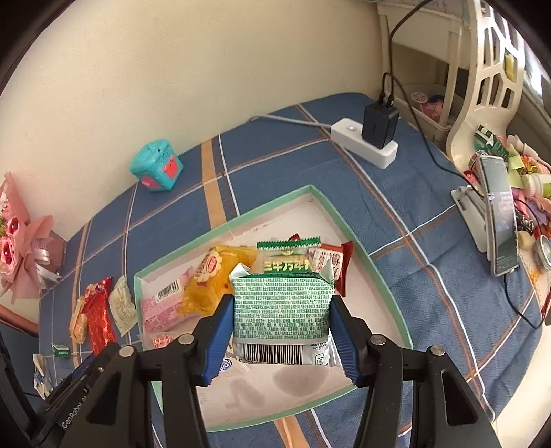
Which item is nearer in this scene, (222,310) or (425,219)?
(222,310)

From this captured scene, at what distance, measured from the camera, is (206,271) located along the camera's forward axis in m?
0.209

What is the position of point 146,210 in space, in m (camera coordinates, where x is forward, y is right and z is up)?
(0.361, -0.267, 0.064)

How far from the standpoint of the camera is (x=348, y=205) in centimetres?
27.2

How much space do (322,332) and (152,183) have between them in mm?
402

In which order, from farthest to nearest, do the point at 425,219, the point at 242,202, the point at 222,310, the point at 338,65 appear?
the point at 338,65 → the point at 242,202 → the point at 425,219 → the point at 222,310

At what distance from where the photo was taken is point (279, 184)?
1.020 ft

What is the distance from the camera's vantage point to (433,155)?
0.284 meters

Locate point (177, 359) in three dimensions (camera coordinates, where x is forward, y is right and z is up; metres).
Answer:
(0.061, -0.037, -0.042)

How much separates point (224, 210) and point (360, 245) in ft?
0.664

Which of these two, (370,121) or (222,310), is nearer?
(222,310)

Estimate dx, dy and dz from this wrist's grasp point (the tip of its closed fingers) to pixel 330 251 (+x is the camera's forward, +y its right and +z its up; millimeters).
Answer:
(91, 53, 27)

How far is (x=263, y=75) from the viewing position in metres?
0.345

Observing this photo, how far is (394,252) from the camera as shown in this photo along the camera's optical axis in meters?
0.228

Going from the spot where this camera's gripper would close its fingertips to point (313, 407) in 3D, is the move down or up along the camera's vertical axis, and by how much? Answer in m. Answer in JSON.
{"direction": "down", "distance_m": 0.115}

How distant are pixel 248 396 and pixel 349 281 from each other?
6.81 inches

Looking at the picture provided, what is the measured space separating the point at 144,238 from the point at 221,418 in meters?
0.313

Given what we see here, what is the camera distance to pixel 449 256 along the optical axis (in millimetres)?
207

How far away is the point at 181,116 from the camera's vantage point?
14.12 inches

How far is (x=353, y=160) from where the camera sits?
30.9cm

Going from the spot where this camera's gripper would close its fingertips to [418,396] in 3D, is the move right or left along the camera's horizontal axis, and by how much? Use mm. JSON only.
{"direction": "right", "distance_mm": 52}

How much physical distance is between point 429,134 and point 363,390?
50.5 centimetres

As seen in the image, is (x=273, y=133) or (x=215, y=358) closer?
(x=215, y=358)

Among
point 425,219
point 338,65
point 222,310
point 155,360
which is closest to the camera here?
point 155,360

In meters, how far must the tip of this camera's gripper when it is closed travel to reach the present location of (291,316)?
0.023

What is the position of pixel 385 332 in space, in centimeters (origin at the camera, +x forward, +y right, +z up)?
(19.0, 11.3, -9.6)

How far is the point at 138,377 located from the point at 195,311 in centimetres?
16.3
